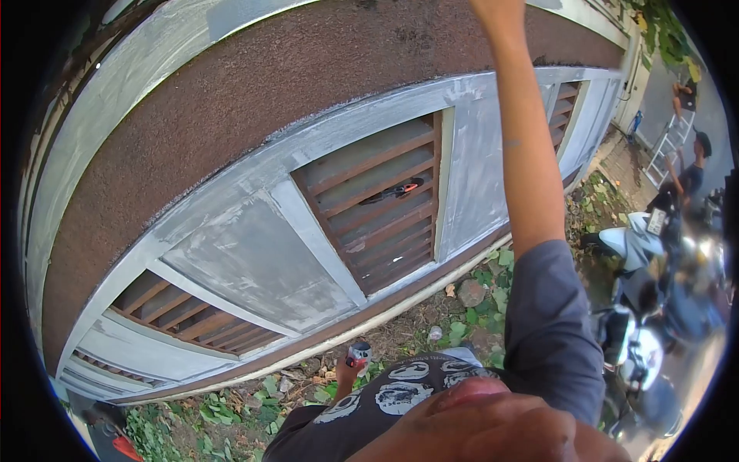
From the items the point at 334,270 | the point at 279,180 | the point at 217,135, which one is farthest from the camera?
the point at 334,270

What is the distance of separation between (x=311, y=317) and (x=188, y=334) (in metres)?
0.539

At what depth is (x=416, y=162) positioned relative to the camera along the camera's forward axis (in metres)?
0.623

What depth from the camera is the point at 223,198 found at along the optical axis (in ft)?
1.146

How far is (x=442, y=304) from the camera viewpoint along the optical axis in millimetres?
1513

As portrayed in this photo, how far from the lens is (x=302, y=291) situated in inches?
28.08

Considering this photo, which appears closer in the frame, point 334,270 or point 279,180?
point 279,180

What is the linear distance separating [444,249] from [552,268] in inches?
30.41

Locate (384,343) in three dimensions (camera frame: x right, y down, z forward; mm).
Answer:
(31, 754, 1424)

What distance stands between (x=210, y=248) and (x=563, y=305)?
610 mm

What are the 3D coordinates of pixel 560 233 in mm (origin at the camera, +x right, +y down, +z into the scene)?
(250, 7, 257)

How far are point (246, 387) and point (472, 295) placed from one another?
1.766 m

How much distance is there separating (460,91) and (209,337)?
115.6 cm

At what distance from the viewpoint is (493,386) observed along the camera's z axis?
0.266 ft

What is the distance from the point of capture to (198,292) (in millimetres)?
479

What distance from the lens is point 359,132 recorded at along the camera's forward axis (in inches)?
15.58

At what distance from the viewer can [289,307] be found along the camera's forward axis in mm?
754

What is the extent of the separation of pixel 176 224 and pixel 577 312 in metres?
0.621

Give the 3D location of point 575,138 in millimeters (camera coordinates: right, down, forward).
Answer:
(1138, -525, 947)

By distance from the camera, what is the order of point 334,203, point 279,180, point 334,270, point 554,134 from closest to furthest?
point 279,180 < point 334,203 < point 334,270 < point 554,134

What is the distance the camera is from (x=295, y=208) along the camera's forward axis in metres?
0.451

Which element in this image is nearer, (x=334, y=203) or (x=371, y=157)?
(x=371, y=157)

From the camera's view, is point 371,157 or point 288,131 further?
point 371,157
